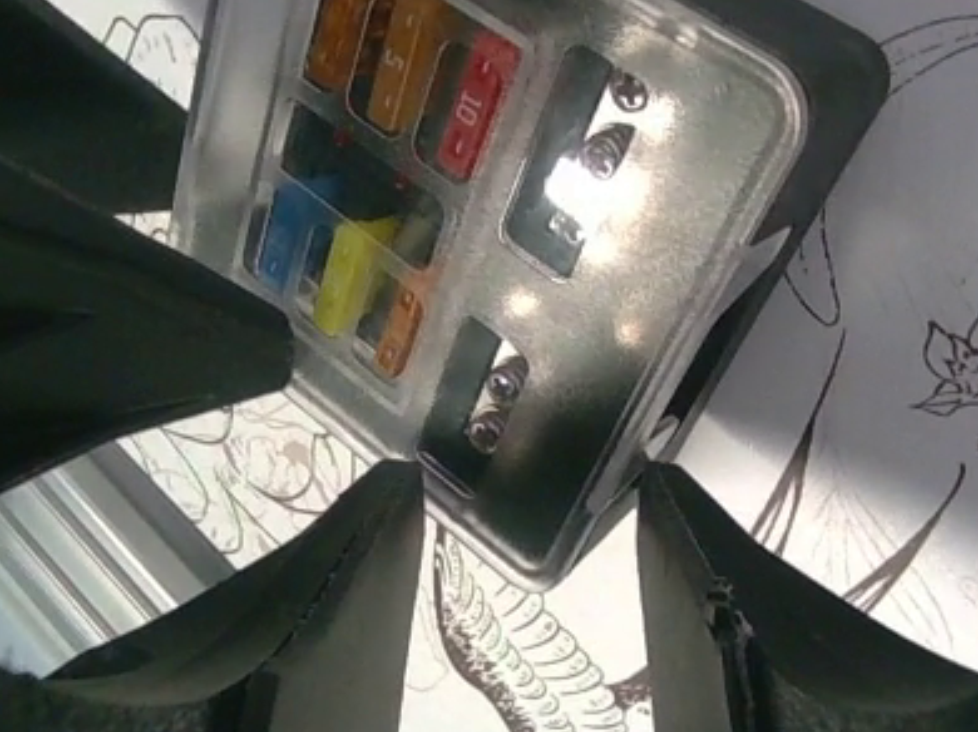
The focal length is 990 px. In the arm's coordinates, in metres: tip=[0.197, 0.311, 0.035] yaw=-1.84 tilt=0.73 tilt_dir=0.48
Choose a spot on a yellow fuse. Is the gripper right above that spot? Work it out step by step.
Yellow fuse: at (359, 239)
Where the gripper would land: (504, 483)
Gap right in the image ≈ -0.021 m
Gap up in the image ≈ 0.036 m
Image right, in the arm's axes = (cos(yaw), sin(yaw)) = (cos(-1.84), sin(-1.84)) = (-0.266, -0.964)
Image up, in the arm's axes = (-sin(yaw), cos(yaw)) = (0.964, -0.266)
Move = gap right × image right + gap up × image up = -0.021 × (-0.266, -0.964) + 0.036 × (0.964, -0.266) = (0.040, 0.011) m
Target = tip + move = (0.197, 0.311) + (0.040, 0.011) = (0.237, 0.322) m
Distance to move = √(0.040² + 0.011²) = 0.041 m
Lined up (within 0.02 m)? 0.041 ≥ 0.02, so no
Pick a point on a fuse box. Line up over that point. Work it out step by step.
Fuse box: at (510, 131)
Where the gripper would land: (504, 483)
Gap right in the image ≈ 0.005 m
Gap up in the image ≈ 0.053 m
Image right, in the arm's axes = (cos(yaw), sin(yaw)) = (cos(-1.84), sin(-1.84)) = (-0.266, -0.964)
Image up, in the arm's axes = (-sin(yaw), cos(yaw)) = (0.964, -0.266)
Move = gap right × image right + gap up × image up = 0.005 × (-0.266, -0.964) + 0.053 × (0.964, -0.266) = (0.050, -0.019) m
Target = tip + move = (0.197, 0.311) + (0.050, -0.019) = (0.247, 0.292) m
Distance to move = √(0.050² + (-0.019)²) = 0.053 m
Lined up before the move (within 0.02 m)? 0.053 ≥ 0.02, so no
